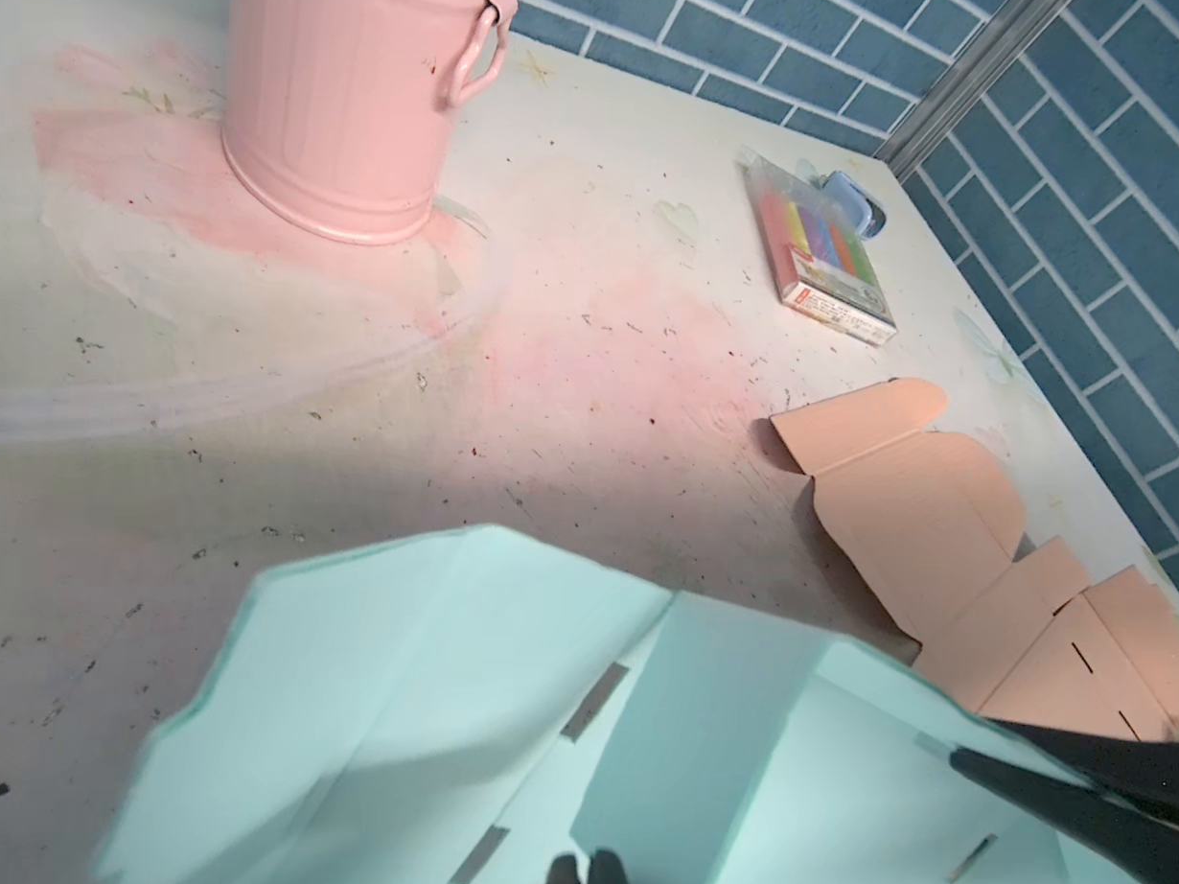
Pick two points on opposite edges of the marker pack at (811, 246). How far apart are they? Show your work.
Physical span ≈ 14.5 cm
Opposite edges: (778, 166), (847, 334)
Span in the image = sqrt((847 - 778)^2 + (334 - 166)^2) = 182 px
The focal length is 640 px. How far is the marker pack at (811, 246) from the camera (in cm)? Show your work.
Distance from the camera = focal length * physical span / span in the image = 640 * 14.5 / 182 = 51.0 cm
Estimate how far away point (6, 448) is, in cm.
19.2
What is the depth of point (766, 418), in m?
0.38
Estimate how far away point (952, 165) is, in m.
0.73
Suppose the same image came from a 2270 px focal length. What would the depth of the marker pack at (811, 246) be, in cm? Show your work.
Distance from the camera = focal length * physical span / span in the image = 2270 * 14.5 / 182 = 180.9 cm
